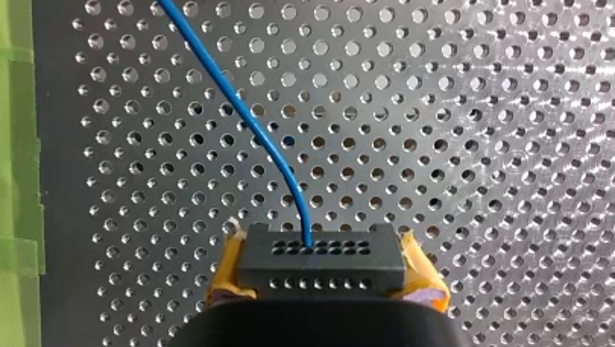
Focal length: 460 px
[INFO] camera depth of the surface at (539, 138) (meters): 0.30
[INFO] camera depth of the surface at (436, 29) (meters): 0.29
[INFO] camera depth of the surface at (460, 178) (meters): 0.31
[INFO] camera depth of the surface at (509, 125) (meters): 0.30
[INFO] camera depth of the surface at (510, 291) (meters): 0.32
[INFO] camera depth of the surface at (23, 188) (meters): 0.31
